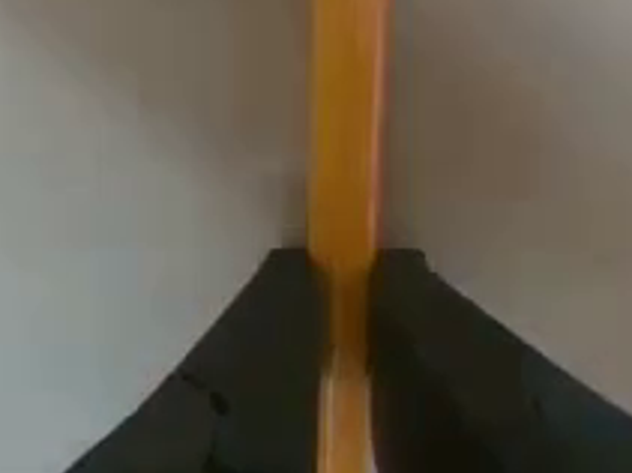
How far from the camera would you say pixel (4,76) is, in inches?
The depth is 3.9 inches.
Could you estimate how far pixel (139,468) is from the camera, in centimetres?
It's 6.2 centimetres away.
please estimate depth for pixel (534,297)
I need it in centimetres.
It's about 11.3 centimetres away.
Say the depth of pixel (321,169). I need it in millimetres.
Roughly 104 millimetres from the viewpoint.
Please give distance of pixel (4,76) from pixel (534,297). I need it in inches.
My estimate is 2.5 inches.
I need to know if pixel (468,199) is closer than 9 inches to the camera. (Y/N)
Y
